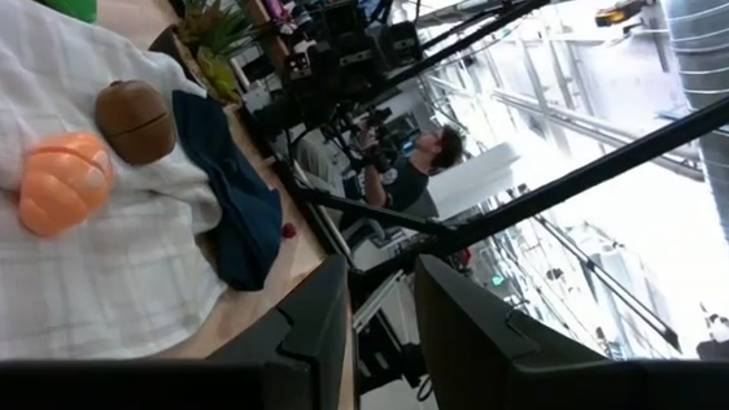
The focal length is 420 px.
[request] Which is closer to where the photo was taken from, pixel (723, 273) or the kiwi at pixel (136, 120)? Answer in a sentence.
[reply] Of pixel (723, 273) and the kiwi at pixel (136, 120), the camera is closer to the kiwi at pixel (136, 120).
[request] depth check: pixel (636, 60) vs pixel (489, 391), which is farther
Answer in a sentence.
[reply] In terms of distance to the camera, between pixel (636, 60) and pixel (489, 391) the larger belongs to pixel (636, 60).
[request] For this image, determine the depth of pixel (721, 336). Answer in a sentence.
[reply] Judging by eye, pixel (721, 336) is 3.38 metres from the camera.
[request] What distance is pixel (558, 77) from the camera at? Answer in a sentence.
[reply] The z-distance from the camera to pixel (558, 77) is 4.16 metres.
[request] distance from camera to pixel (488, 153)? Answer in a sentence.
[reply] Seen from the camera, pixel (488, 153) lies at a depth of 4.46 metres.
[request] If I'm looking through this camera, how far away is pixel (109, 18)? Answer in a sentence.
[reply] Measured from the camera, pixel (109, 18) is 0.44 metres away.
